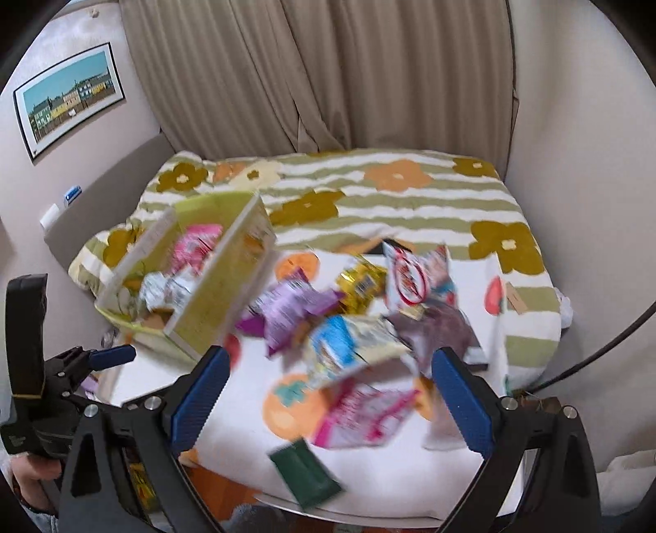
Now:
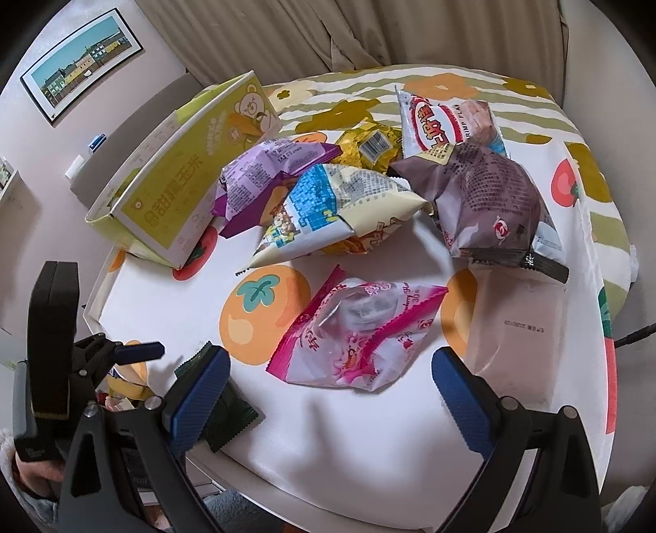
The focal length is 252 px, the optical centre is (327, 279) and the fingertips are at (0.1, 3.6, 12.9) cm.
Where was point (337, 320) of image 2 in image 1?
[363, 412]
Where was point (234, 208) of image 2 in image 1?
[275, 339]
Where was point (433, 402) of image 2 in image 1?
[417, 446]
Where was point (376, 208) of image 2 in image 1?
[381, 352]
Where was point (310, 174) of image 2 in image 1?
[337, 326]
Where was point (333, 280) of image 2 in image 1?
[349, 386]
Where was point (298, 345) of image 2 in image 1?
[337, 427]
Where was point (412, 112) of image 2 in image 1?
[394, 266]
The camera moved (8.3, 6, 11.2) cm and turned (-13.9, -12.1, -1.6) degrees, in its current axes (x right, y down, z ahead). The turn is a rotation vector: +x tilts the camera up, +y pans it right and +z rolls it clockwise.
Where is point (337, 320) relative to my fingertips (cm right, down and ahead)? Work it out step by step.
In image 1: (363, 412)
Lens distortion: noticeable, but triangulation still works here
Corrected for the turn = (363, 412) rotated by (13.9, 12.1, 1.6) degrees = (411, 347)
Disparity in x = 411 - 337 = 74 px
Pixels from centre = 411 - 327 = 84 px
Depth = (focal length * move right - pixels from centre * move ahead) / disparity = (252 * 8.3 - 84 * 11.2) / 74 = (2091.6 - 940.8) / 74 = 1150.8 / 74 = 15.6 cm
Right of the camera = (x - centre x) * depth / focal length = (337 - 327) * 15.6 / 252 = 0.6 cm
Down from the camera = (y - centre y) * depth / focal length = (320 - 279) * 15.6 / 252 = 2.5 cm
From the fingertips = (right, down, depth) - fingertips = (0.6, 2.5, 15.6) - (0.1, 3.6, 12.9) = (0.5, -1.1, 2.7) cm
If I closed now, would that point be between the fingertips? no
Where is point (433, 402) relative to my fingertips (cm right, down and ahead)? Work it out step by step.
In image 1: (417, 446)
Lens distortion: too large to triangulate
Depth: about 14.1 cm
Right of the camera: about 7.0 cm
Down from the camera: about 8.1 cm
From the fingertips = (right, down, depth) - fingertips = (7.0, 8.1, 14.1) - (0.1, 3.6, 12.9) = (6.9, 4.5, 1.2) cm
If I closed now, would that point be between the fingertips? no
